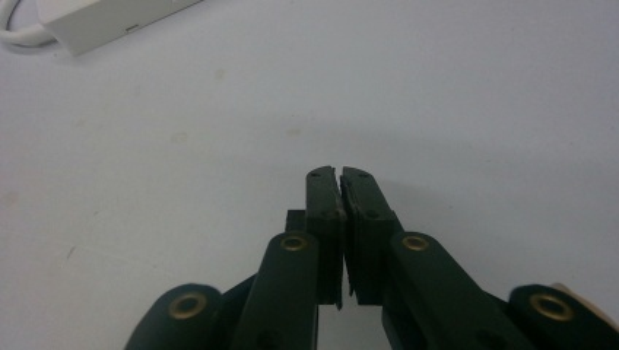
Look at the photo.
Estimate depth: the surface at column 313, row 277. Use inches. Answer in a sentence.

Relative to the camera, the surface at column 313, row 277 sits at a depth of 2.4 inches.

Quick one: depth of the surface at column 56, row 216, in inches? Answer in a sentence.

The surface at column 56, row 216 appears at a camera distance of 5.9 inches.

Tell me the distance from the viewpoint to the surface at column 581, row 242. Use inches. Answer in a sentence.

The range from the camera to the surface at column 581, row 242 is 4.7 inches.

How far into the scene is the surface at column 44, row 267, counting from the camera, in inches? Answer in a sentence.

Judging by eye, the surface at column 44, row 267 is 5.5 inches from the camera.

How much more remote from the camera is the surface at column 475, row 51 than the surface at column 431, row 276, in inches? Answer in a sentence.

The surface at column 475, row 51 is farther from the camera than the surface at column 431, row 276 by 3.9 inches.

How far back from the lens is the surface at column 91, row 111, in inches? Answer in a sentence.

The camera sees the surface at column 91, row 111 at a depth of 6.9 inches.

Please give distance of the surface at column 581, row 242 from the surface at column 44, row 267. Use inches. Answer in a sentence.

Going straight from the surface at column 581, row 242 to the surface at column 44, row 267 covers 8.8 inches.

